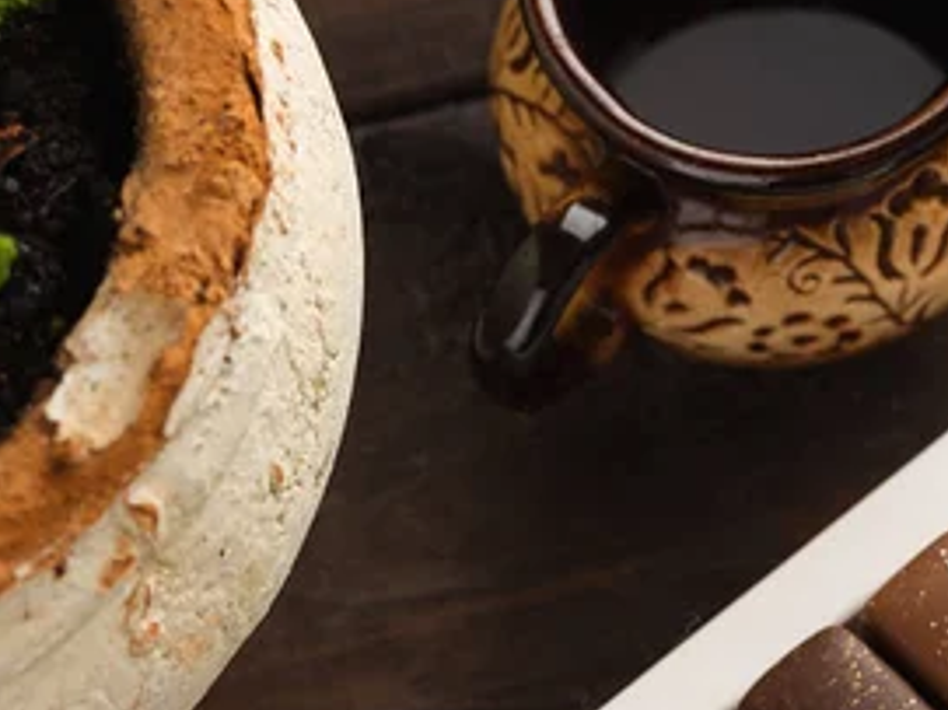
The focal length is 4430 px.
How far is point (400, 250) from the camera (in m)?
0.736
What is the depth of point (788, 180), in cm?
64.8
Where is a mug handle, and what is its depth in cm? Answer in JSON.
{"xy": [554, 306], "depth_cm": 66.7}
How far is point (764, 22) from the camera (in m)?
0.697
